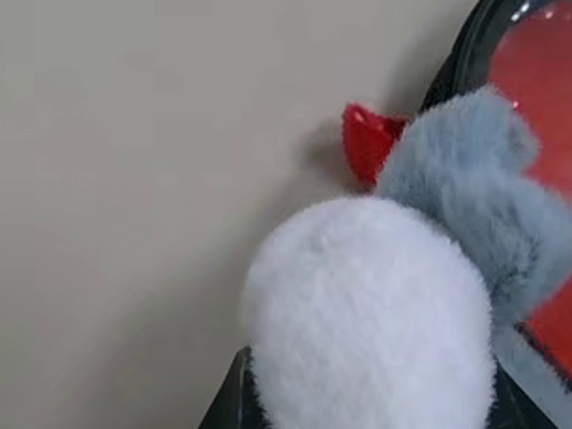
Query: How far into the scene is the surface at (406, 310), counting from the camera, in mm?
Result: 64 millimeters.
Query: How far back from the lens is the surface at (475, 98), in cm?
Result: 8.8 centimeters.
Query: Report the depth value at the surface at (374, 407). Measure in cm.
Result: 6.0 centimeters.
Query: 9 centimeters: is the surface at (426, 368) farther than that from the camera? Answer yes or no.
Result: No.
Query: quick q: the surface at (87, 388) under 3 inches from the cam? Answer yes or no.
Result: No.
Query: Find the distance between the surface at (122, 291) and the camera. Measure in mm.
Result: 132 millimeters.
